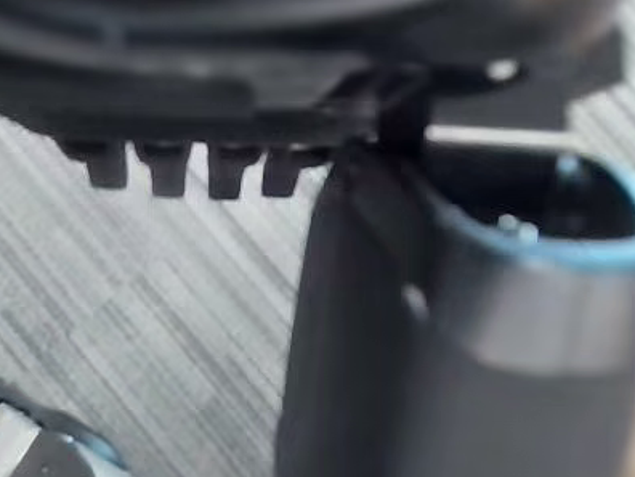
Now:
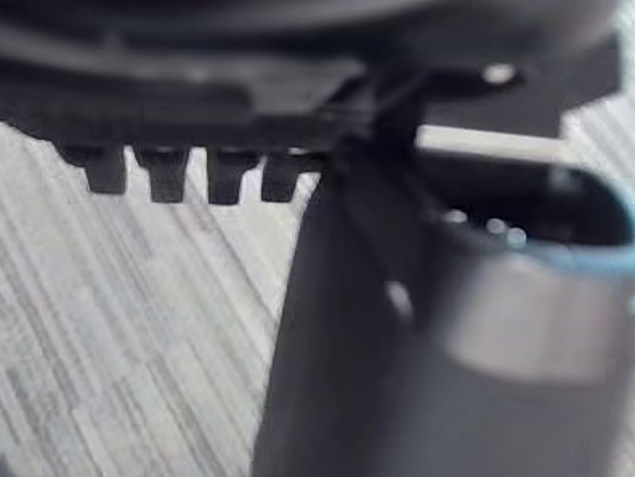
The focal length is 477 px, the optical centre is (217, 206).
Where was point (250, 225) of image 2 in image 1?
hidden
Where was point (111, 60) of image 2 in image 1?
on the gripper
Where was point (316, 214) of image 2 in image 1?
on the gripper
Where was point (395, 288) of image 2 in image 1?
on the gripper
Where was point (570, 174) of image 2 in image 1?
on the gripper
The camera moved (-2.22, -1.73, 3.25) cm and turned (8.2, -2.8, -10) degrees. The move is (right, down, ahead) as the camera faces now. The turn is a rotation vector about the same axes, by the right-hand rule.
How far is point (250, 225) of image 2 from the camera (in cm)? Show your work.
Match in image 1: hidden, so can't triangulate
Depth by eye ~ 59.6 cm
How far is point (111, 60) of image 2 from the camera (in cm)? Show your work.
Match in image 1: it moves with the camera, so can't triangulate
Depth by eye ~ 4.5 cm
